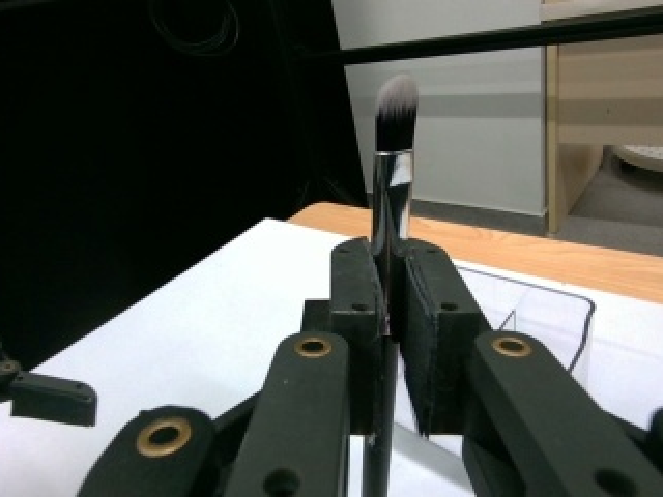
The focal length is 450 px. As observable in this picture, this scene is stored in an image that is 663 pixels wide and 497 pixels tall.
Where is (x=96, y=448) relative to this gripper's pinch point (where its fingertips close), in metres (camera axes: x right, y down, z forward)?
(-0.194, 0.149, 0.241)

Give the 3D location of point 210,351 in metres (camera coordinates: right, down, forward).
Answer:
(-0.112, 0.096, 0.423)

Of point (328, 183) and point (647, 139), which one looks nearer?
point (647, 139)

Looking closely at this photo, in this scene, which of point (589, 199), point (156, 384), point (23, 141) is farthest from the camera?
point (589, 199)

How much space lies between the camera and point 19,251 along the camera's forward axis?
3.746ft

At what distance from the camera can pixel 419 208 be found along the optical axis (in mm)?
1782

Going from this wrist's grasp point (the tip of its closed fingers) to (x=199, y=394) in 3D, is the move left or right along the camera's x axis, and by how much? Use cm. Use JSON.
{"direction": "left", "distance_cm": 12.1}

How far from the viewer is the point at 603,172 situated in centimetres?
178.7

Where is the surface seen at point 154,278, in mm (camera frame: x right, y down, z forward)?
(-561, 96, 1446)

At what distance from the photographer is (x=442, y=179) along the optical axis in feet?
5.430

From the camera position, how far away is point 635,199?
157.4 cm

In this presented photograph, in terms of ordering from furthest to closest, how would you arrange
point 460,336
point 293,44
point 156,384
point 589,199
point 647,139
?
point 589,199
point 293,44
point 647,139
point 156,384
point 460,336

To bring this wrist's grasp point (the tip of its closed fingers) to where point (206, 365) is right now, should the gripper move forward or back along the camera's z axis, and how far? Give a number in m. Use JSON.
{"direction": "forward", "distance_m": 0.293}

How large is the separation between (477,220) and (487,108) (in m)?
0.411

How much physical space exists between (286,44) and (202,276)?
112.3 cm

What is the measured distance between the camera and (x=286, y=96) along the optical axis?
151.8 centimetres

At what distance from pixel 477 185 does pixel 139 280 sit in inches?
46.00

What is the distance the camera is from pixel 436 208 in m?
1.746

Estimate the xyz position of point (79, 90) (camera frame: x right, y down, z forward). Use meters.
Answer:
(-0.650, -0.410, 1.177)

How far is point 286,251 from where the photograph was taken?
0.553m

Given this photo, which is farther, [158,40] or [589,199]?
[589,199]

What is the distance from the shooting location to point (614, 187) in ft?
5.512

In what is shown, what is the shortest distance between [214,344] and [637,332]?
0.353 m

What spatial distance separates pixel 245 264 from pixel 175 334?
0.126 metres

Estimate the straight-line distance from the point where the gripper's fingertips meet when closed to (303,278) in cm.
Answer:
38.4

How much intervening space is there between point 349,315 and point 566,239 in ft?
5.258

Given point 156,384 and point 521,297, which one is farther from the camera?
point 156,384
